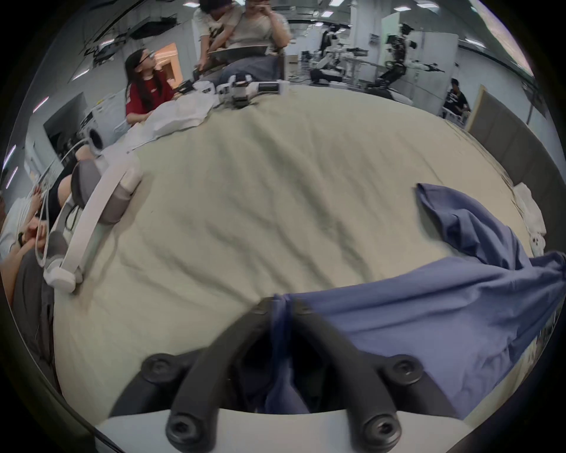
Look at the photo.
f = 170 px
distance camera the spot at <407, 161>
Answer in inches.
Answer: Roughly 8.0 inches from the viewpoint.
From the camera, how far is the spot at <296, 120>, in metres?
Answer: 0.275 metres, roughly.
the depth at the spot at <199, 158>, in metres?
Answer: Depth: 0.214 metres.
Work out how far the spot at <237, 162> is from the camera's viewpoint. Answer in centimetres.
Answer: Maybe 19.8 centimetres.
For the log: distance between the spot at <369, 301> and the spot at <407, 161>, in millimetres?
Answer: Estimated: 229 millimetres.
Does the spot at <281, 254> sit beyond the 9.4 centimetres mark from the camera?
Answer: Yes.
